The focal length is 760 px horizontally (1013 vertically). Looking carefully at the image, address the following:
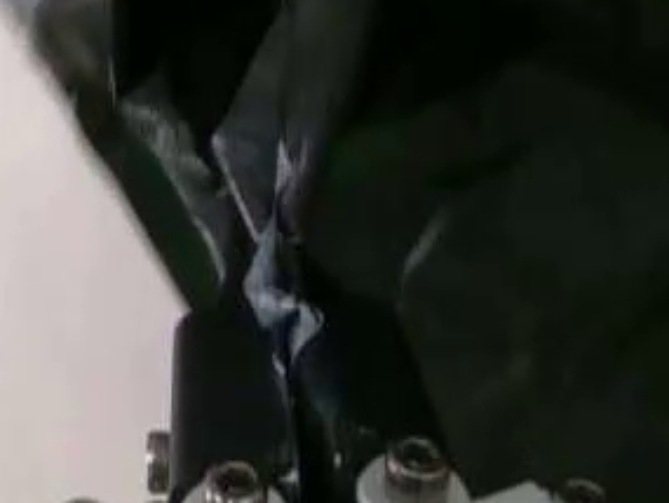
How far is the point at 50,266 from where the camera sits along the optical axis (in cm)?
47.2

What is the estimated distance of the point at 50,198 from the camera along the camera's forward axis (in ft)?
1.46

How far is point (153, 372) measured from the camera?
492 millimetres

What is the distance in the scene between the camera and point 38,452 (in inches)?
22.14

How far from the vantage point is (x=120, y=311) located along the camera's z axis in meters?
0.48

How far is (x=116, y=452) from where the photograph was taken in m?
0.54

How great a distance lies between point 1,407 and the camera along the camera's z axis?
21.48 inches

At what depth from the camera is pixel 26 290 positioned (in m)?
0.48
